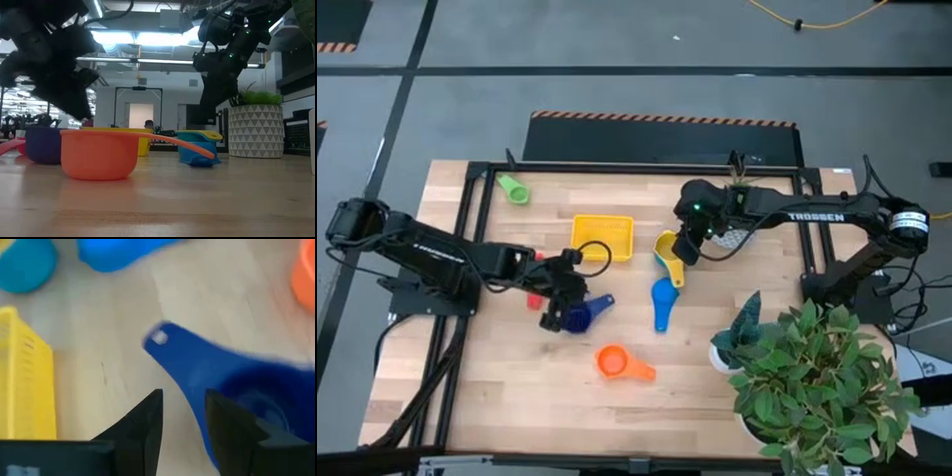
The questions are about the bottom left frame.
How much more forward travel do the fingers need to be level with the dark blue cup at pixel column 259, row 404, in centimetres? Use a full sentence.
The along-axis distance from the fingertips to the dark blue cup at pixel column 259, row 404 works out to 4.1 centimetres.

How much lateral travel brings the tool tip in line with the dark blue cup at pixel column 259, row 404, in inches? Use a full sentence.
The side offset from the fingertips to the dark blue cup at pixel column 259, row 404 works out to 2.4 inches right.

